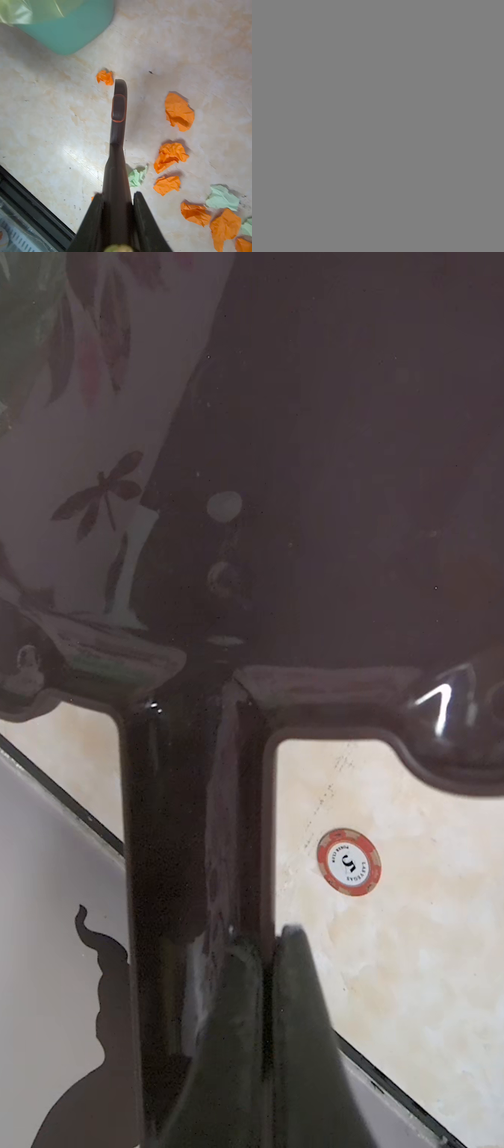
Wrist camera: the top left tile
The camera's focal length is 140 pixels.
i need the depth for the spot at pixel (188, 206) Roughly 31.9 centimetres.
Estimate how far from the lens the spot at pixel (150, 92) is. The camera is 32.7 centimetres from the spot at pixel (150, 92).
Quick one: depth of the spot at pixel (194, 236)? 32.7 centimetres, roughly.
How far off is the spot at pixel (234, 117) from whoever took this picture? It's roughly 31.1 centimetres from the lens.
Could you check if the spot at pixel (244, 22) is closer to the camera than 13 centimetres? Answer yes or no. no
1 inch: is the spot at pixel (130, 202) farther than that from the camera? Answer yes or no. yes
